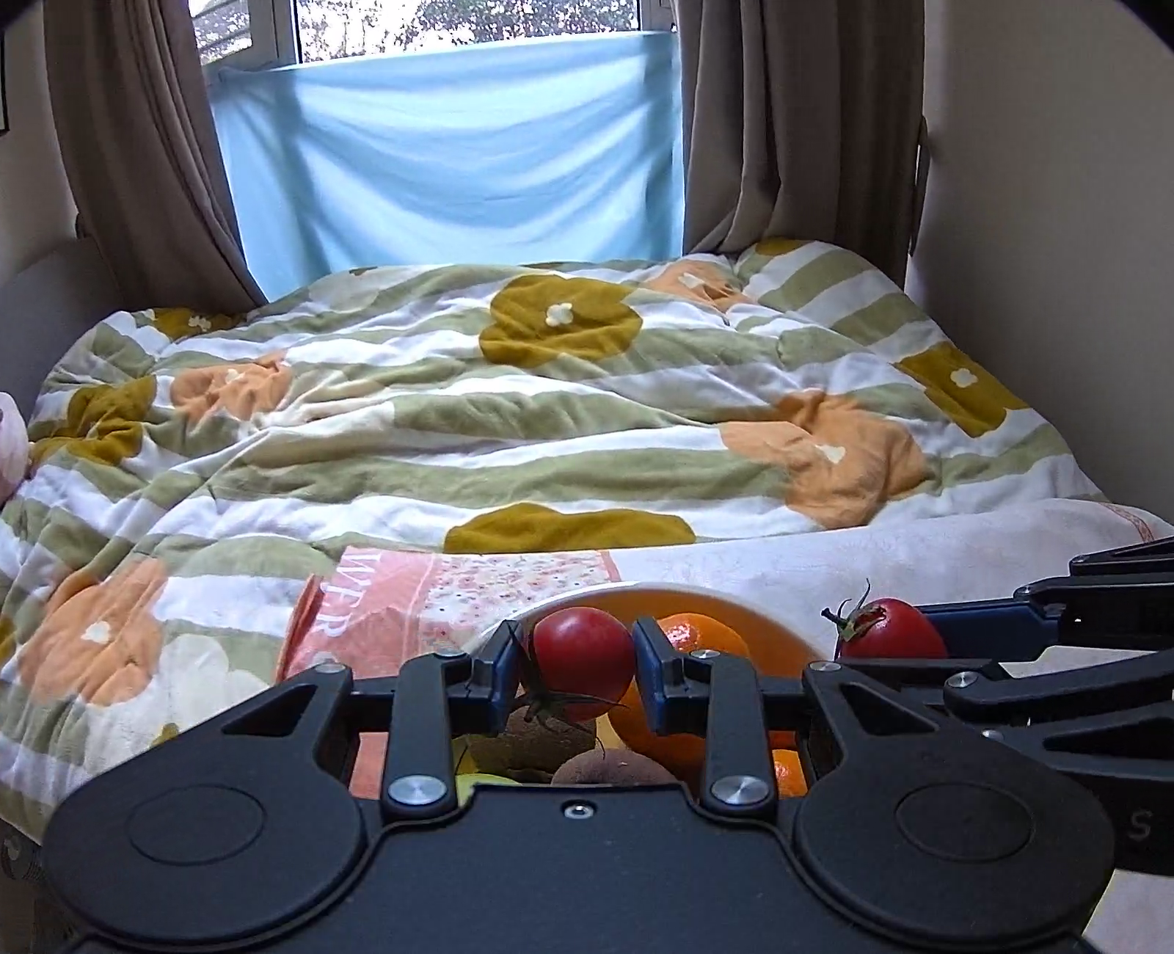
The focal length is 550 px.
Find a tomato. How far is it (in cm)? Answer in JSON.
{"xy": [580, 650], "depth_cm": 13.2}
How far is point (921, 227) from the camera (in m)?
1.06
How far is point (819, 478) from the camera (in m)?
0.60
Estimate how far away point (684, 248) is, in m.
1.21
